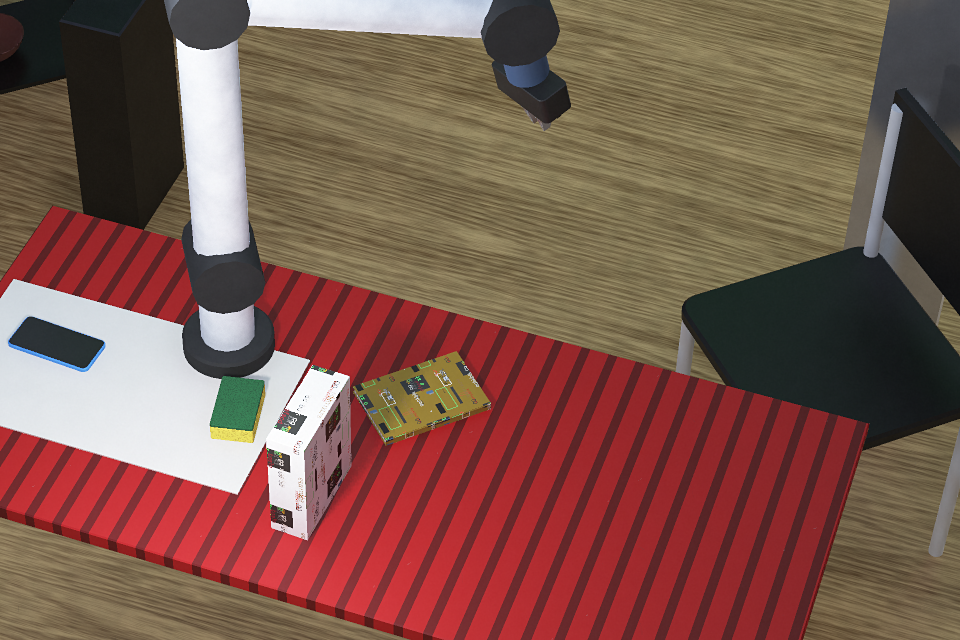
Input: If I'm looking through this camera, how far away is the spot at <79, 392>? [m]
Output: 3.70m
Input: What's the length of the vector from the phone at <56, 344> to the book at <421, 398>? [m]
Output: 0.58m
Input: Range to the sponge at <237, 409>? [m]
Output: 3.64m
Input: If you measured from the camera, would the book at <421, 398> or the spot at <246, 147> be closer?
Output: the book at <421, 398>
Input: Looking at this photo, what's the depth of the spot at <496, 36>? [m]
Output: 3.36m
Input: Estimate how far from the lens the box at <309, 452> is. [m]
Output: 3.40m
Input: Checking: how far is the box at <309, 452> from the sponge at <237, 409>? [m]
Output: 0.28m
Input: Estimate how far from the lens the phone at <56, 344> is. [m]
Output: 3.76m
